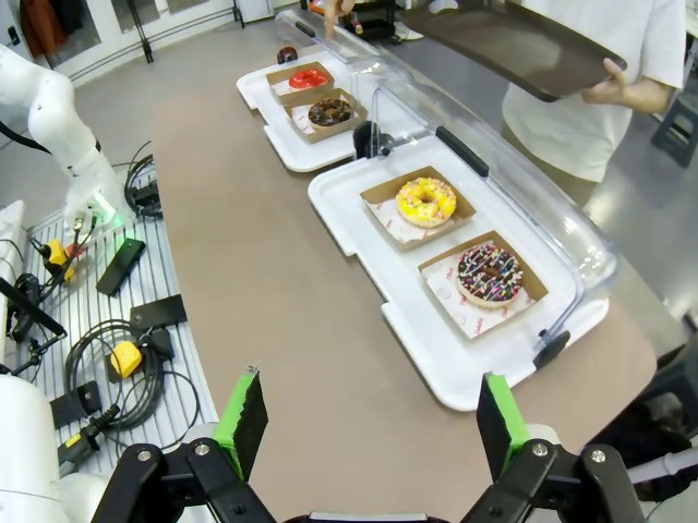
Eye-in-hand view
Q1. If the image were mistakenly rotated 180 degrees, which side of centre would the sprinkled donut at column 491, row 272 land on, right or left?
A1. Left.

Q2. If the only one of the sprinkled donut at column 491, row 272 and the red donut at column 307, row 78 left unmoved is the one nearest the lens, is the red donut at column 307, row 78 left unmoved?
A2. No.

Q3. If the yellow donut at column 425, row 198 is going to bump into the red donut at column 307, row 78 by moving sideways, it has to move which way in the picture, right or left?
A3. Left.

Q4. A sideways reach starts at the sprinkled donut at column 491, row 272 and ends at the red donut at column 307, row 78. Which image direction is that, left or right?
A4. Left.

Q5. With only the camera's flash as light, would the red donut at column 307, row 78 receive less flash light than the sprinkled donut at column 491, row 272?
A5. Yes.

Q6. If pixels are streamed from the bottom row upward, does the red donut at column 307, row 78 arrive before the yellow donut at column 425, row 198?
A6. No.

